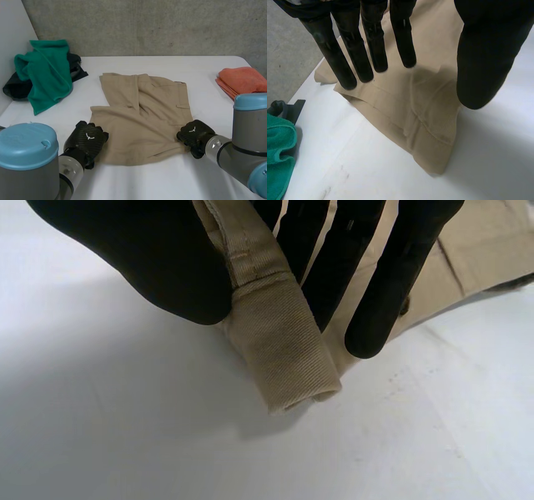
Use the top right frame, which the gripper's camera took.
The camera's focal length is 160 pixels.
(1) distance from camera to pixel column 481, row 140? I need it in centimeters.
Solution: Roughly 16.2 cm
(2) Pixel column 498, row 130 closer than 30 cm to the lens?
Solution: Yes
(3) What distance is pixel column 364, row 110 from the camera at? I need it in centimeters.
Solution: Roughly 28.5 cm
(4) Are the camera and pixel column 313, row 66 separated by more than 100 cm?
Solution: No
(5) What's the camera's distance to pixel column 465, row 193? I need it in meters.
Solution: Roughly 0.147 m
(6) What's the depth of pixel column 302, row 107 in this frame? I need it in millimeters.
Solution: Roughly 497 mm
